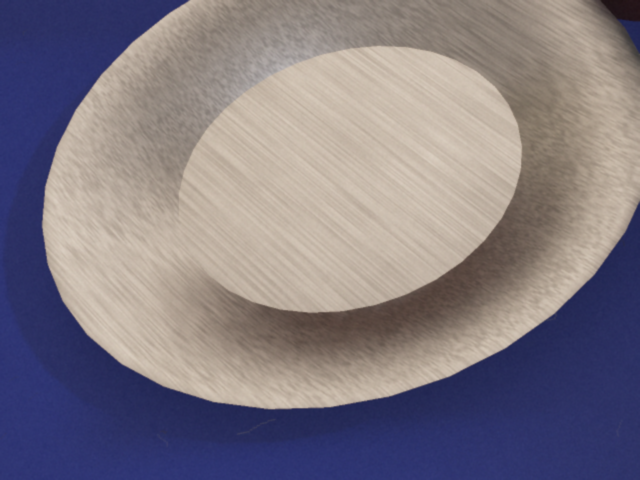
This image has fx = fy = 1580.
Is the surface at (301, 301) less than 130 cm from the camera?
yes
what is distance of the plate seen at (342, 190) to the camera
[cm] Digits only.
56.7
Estimate the camera's range to the surface at (455, 174). [cm] Digits only.
55.9
How far is the plate seen at (342, 190) to the surface at (257, 290)? [cm] Digits only.
5.0
What distance separates the surface at (219, 434) from the camera? [cm] Digits only.
51.7
So how far away from us is the surface at (450, 290) in this picture? [cm] Digits only.
52.2
What is the true 3D distance from the surface at (455, 174) to the surface at (81, 362)? [cm] Digits only.
14.7
Work out how far the surface at (81, 362) is from the camera's viewpoint. [cm] Digits only.
55.0
